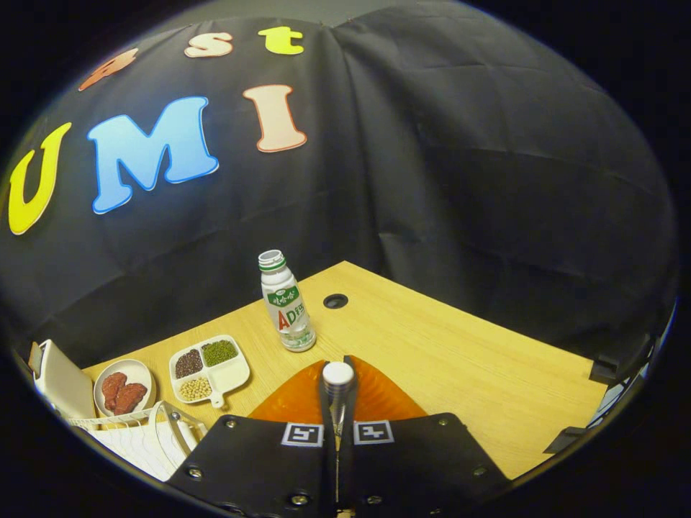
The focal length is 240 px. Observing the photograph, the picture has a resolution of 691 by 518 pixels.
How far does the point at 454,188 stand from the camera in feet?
2.180

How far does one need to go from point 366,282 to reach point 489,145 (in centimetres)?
59.1

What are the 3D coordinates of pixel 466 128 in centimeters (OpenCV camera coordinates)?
(36.4, -45.5, 53.6)

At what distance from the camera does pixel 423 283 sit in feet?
2.920

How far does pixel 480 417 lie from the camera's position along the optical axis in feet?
0.657

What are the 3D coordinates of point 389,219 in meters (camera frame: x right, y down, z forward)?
(0.166, -0.170, 0.866)

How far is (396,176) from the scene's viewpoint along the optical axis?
2.539 feet

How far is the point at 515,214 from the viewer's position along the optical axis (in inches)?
21.56

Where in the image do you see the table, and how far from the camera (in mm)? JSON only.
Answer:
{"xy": [448, 360], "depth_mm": 320}

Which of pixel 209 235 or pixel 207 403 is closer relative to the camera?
pixel 207 403

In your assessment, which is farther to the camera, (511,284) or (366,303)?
(511,284)

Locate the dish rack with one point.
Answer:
(150,439)

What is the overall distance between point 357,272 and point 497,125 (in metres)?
0.680

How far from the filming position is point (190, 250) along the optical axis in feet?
1.758

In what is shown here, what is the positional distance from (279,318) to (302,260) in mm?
459

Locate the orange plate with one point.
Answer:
[376, 399]

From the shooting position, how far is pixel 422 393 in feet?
0.883

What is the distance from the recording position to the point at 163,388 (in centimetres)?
27.2

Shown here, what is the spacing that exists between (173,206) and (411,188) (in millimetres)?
738

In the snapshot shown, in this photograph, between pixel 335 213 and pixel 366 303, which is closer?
pixel 366 303
